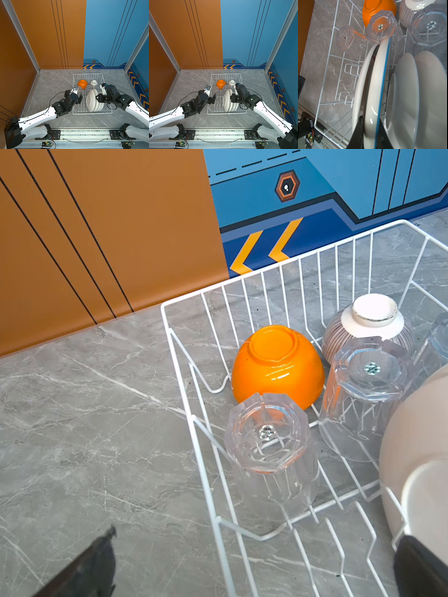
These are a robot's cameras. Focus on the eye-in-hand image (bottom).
1. Relative to the hand, does the upturned orange bowl @ (x=275, y=367) fall on the left or right?
right
2. Please state the horizontal and vertical adjustment that aligns the gripper's axis with the white ribbed bowl @ (x=372, y=317). Measure in centimetres. No need to be exact. Write numbers in words.
right fourteen centimetres, up one centimetre
3. How far forward until the jaws are level with the white ribbed bowl @ (x=372, y=317) (centimetres)? No need to be exact. Write numbers in words.
twenty-seven centimetres
4. How much farther forward along the tool axis is the upturned orange bowl @ (x=275, y=367) than the fingertips (centimetres)? No need to be exact. Write numbers in words.
twenty-three centimetres
